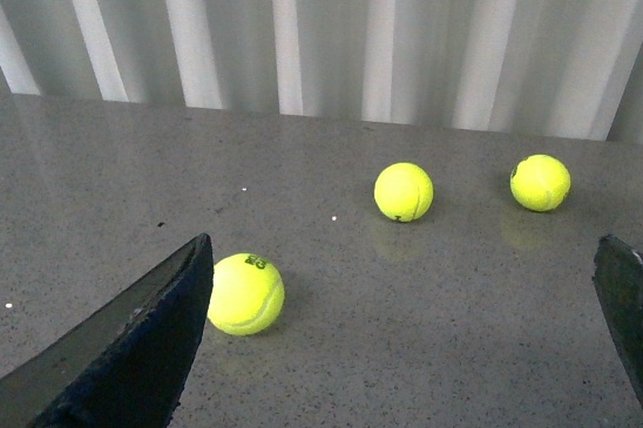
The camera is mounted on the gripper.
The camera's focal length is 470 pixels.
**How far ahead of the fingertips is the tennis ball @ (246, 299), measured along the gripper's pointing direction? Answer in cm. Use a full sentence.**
For the fingertips to be even with the tennis ball @ (246, 299), the arm must advance 19.1 centimetres.

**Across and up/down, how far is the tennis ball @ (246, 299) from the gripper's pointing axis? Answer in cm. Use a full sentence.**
The in-plane displacement from the gripper axis to the tennis ball @ (246, 299) amounts to 9.7 centimetres to the left and 21.8 centimetres down.

